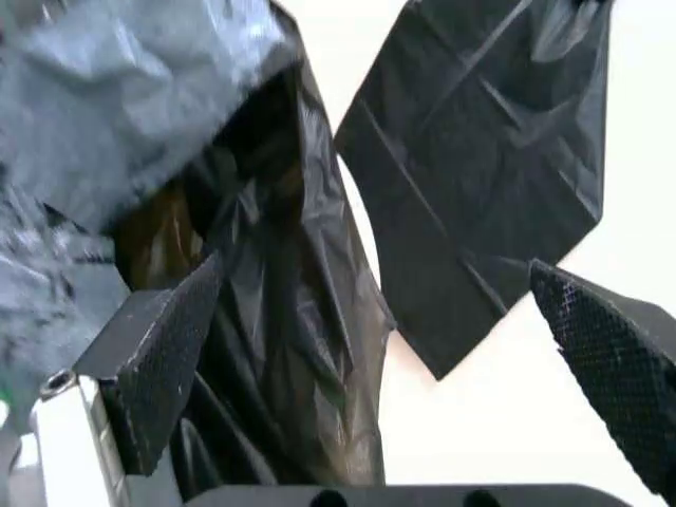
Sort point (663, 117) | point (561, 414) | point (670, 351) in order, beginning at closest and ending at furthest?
1. point (670, 351)
2. point (663, 117)
3. point (561, 414)

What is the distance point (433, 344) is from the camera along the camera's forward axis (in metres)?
0.464

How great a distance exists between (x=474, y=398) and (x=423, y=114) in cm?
29.9

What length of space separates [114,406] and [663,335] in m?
0.117

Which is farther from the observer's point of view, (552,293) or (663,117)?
(663,117)

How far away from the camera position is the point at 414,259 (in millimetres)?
463

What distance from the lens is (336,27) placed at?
52.7 centimetres

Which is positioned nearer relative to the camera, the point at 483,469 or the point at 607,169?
the point at 607,169

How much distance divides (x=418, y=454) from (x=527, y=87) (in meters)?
0.412

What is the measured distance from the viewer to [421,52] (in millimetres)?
434

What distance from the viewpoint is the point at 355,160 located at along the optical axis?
0.502 metres

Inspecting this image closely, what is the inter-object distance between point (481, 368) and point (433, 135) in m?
0.243

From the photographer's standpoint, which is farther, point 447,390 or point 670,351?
point 447,390

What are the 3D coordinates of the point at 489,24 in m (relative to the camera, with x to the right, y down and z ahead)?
(0.182, -0.201, 0.393)

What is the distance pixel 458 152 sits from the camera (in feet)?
1.382

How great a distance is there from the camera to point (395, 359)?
0.535 m

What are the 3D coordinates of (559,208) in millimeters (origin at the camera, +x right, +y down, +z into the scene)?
(254, -40, 379)

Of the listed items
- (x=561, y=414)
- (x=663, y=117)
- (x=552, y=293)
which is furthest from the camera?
(x=561, y=414)

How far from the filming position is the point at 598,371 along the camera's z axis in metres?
0.086

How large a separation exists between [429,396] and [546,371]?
0.522 feet

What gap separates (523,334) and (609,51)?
0.254 metres

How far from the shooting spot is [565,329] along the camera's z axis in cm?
9.9

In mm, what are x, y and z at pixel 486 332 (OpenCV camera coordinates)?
(195, 72, 431)
